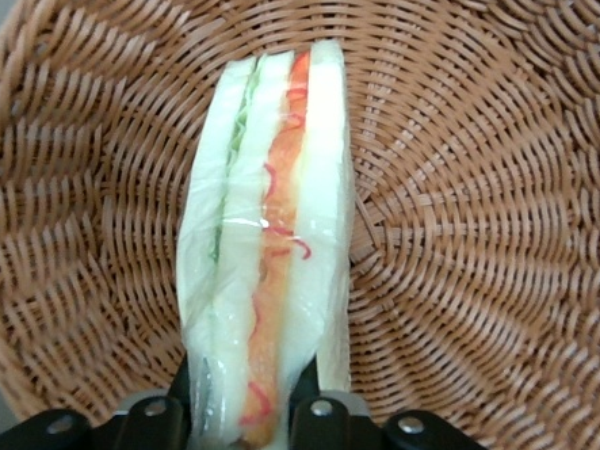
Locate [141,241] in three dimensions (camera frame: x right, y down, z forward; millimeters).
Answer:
(-73, 8, 241)

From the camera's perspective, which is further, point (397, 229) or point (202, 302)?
point (397, 229)

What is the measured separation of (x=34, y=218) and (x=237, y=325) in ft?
0.417

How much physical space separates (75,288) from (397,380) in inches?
6.07

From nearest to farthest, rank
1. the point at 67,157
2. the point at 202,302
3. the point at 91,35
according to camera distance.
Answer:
the point at 202,302
the point at 91,35
the point at 67,157

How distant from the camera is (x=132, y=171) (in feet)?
0.772

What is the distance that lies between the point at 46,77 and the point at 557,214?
219 millimetres

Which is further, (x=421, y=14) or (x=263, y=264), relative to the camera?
(x=421, y=14)

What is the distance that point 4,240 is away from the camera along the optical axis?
209mm

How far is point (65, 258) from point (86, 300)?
0.022m

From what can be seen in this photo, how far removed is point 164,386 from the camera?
0.833 ft

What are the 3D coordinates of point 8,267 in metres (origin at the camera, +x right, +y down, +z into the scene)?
(-0.118, 0.017, 0.211)

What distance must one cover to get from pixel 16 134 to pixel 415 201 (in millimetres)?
167

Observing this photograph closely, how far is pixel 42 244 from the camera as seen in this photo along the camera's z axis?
0.224m

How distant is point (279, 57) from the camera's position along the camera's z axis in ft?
0.564

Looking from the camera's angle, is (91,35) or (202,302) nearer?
(202,302)

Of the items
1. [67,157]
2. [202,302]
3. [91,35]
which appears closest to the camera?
[202,302]

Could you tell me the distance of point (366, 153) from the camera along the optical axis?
0.233 metres

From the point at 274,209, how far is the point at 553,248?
0.147 m

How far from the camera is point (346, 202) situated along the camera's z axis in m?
0.155

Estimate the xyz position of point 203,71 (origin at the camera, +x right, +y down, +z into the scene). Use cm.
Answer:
(-4.2, -6.8, 22.7)

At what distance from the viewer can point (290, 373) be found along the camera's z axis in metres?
0.138

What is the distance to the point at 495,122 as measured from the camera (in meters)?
0.224
